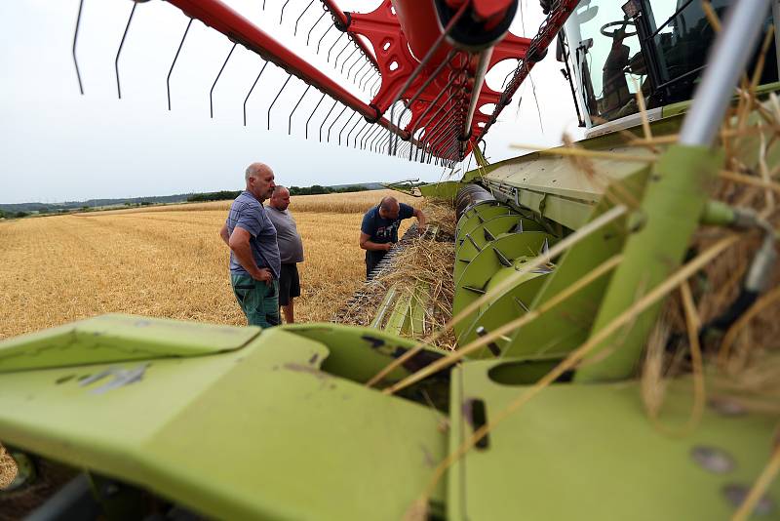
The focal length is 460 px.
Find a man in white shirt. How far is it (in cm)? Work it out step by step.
Position in the image: (286, 250)
Endpoints: (280, 185), (292, 322)
Size in the image = √((292 - 280)² + (322 - 185)²) = 138 px
True size ≈ 141.8 cm
Distance = focal length · true size / size in the image = 460 · 141.8 / 138 = 472.7 cm
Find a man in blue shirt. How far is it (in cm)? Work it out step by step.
Position in the image: (254, 249)
Endpoints: (251, 165), (258, 325)
Size in the image = √((258 - 251)² + (325 - 165)²) = 160 px
True size ≈ 134.9 cm
Distance = focal length · true size / size in the image = 460 · 134.9 / 160 = 387.8 cm
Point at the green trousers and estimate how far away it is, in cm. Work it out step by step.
Position in the image: (257, 300)
Endpoints: (234, 273), (277, 325)
Size in the image = √((277 - 234)² + (325 - 273)²) = 67 px
True size ≈ 58.9 cm
Distance = focal length · true size / size in the image = 460 · 58.9 / 67 = 404.4 cm
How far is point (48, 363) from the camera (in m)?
1.48
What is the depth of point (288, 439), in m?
1.24
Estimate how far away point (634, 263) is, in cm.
127.9
